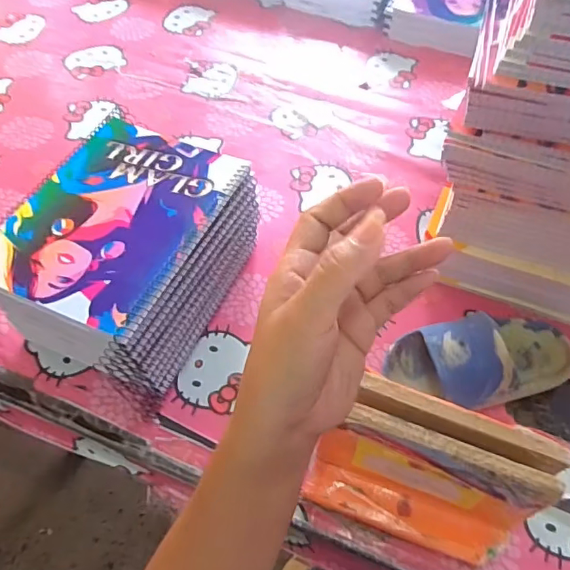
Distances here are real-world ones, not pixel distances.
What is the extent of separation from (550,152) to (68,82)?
62.7 cm

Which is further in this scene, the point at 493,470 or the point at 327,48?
the point at 327,48

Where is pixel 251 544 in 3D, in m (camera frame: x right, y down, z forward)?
(-0.019, 0.151, 0.283)

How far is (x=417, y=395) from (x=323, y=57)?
0.59 metres

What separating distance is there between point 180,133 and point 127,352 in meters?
0.38

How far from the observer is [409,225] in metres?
0.57

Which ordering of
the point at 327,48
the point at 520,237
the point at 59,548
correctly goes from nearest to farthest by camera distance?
the point at 520,237 → the point at 327,48 → the point at 59,548

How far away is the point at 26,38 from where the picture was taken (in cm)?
80.1

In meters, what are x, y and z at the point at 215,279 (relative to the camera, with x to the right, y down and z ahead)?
(-0.062, -0.003, 0.459)

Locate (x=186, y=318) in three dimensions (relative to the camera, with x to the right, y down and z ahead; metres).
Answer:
(-0.084, 0.030, 0.436)

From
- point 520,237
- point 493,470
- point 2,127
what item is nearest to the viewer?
point 493,470

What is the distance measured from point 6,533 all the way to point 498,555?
1.23 m

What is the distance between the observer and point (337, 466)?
1.318 ft

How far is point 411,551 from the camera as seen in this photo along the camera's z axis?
1.216 ft

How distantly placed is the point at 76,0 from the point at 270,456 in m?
0.86

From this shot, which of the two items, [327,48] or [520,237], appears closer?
[520,237]

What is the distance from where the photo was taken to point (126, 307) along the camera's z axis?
0.37 metres

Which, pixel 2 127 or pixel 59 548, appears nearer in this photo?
pixel 2 127

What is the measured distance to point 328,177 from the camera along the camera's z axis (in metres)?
0.62

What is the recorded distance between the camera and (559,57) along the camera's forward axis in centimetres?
32.5

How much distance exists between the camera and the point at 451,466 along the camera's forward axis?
31.7cm

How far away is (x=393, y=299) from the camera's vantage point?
0.944 feet

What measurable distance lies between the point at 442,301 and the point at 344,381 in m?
0.27
